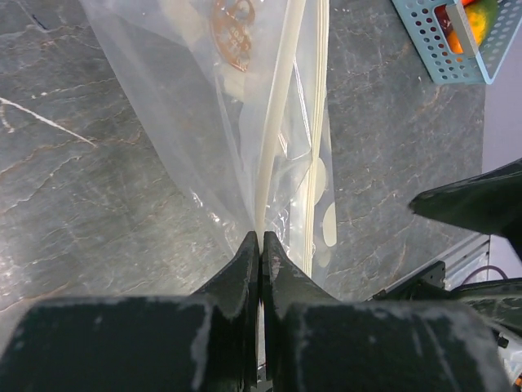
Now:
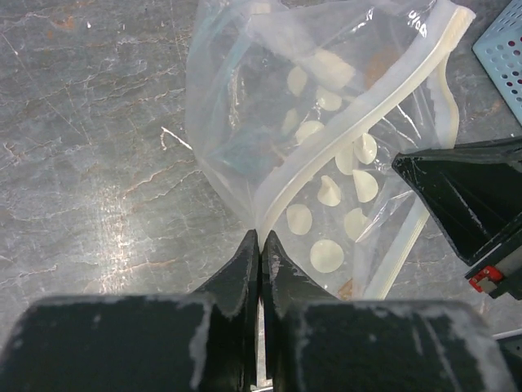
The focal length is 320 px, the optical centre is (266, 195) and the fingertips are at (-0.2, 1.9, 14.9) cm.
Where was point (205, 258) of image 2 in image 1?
[111, 272]
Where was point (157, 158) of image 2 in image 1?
[2, 147]
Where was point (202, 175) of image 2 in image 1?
[84, 162]
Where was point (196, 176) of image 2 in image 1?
[74, 166]
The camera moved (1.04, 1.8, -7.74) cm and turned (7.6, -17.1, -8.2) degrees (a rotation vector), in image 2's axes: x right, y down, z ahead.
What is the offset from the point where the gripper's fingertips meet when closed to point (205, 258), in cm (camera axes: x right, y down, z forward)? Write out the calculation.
In image 1: (111, 272)
Lens distortion: small
With the camera's turn undone = (111, 272) rotated by (-7.6, 17.1, 8.2) degrees = (202, 294)
Disparity in y = 294 − 258 = 36 px
Pixels from centre = 294 − 195 = 99 px
Depth = (focal length × move down − pixels from centre × move ahead) / disparity = (320 × 1.8 − 99 × (-7.74)) / 36 = (576 − (-766.26)) / 36 = 1342.26 / 36 = 37.3 cm
Right of the camera = (x − centre x) × depth / focal length = (205 − 266) × 37.3 / 320 = -7.1 cm
Down from the camera = (y − centre y) × depth / focal length = (258 − 195) × 37.3 / 320 = 7.3 cm
From the fingertips = (right, down, depth) − fingertips = (-7.1, 7.3, 37.3) − (-0.2, 1.9, 14.9) = (-6.9, 5.4, 22.4) cm
If I closed now, would that point be between the fingertips? no
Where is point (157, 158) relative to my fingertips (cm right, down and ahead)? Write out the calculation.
In image 1: (2, 147)
Lens distortion: small, but there's too little parallax to triangulate reliably
Depth by eye ≈ 35.0 cm
Right of the camera = (x − centre x) × depth / focal length = (157 − 266) × 35.0 / 320 = -11.9 cm
Down from the camera = (y − centre y) × depth / focal length = (158 − 195) × 35.0 / 320 = -4.0 cm
From the fingertips = (right, down, depth) − fingertips = (-11.9, -4.0, 35.0) − (-0.2, 1.9, 14.9) = (-11.7, -5.9, 20.1) cm
If I closed now, would that point be between the fingertips? no
